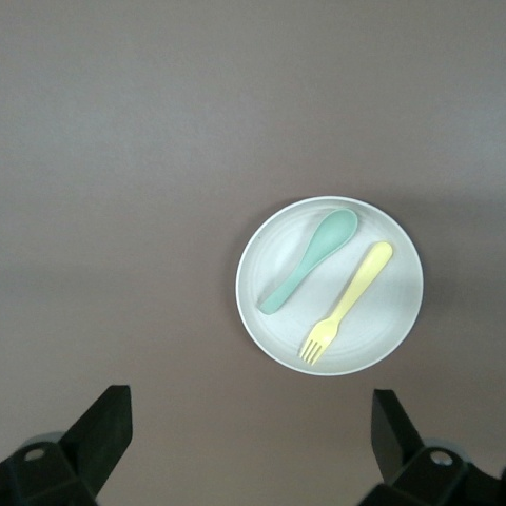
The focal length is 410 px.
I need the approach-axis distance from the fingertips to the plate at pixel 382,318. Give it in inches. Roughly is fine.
12 in
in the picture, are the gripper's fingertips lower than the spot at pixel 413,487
No
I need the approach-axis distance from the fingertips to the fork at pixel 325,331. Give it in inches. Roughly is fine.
12 in
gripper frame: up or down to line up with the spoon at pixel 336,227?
Up
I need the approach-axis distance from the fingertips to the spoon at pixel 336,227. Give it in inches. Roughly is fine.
11 in
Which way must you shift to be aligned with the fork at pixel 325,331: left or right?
Right
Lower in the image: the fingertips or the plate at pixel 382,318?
The fingertips
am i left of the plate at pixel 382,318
Yes
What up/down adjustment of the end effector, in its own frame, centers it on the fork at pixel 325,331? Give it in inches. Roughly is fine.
2 in down
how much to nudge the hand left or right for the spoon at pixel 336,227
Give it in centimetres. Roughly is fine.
7 cm right
